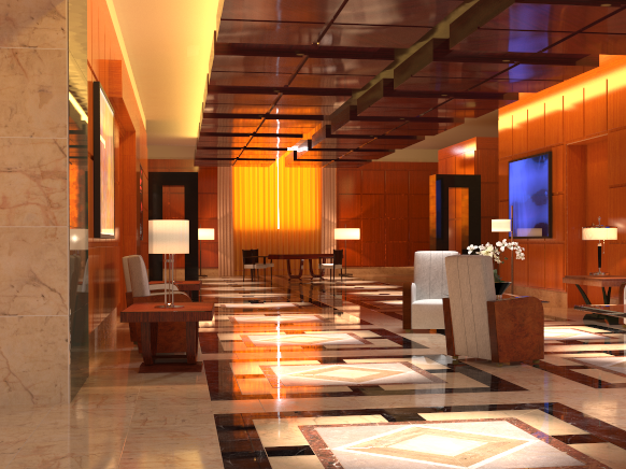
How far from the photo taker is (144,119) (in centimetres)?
2353

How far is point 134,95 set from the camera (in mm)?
18437

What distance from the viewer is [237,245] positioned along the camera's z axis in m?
30.8

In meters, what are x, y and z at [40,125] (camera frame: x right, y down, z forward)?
(-1.83, -0.73, 6.47)

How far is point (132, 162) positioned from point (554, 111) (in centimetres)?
689

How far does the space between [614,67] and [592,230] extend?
8.70 feet

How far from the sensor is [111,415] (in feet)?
19.7

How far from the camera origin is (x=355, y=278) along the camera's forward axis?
28489mm

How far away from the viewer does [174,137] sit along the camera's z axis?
28.2 m

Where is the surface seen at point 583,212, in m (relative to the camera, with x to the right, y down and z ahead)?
(4.38, -0.36, 15.30)

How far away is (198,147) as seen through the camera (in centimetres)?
2270

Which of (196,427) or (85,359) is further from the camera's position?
(85,359)

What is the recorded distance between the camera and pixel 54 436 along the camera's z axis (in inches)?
212

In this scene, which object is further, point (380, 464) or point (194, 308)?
point (194, 308)

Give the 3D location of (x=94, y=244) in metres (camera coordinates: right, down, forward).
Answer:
(-2.09, 0.10, 9.19)

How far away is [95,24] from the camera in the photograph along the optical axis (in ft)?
30.2

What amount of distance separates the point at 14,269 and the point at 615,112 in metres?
9.63

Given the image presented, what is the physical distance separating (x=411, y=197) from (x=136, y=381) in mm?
24802

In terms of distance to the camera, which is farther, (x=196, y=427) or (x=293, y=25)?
(x=293, y=25)

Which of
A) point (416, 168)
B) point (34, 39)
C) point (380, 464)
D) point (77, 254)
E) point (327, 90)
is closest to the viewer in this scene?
point (380, 464)

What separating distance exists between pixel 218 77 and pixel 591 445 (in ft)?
29.2

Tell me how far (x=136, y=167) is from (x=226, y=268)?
16.5 m

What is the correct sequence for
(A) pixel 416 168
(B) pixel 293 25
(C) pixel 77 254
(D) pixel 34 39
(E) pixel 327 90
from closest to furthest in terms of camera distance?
(D) pixel 34 39 < (C) pixel 77 254 < (B) pixel 293 25 < (E) pixel 327 90 < (A) pixel 416 168
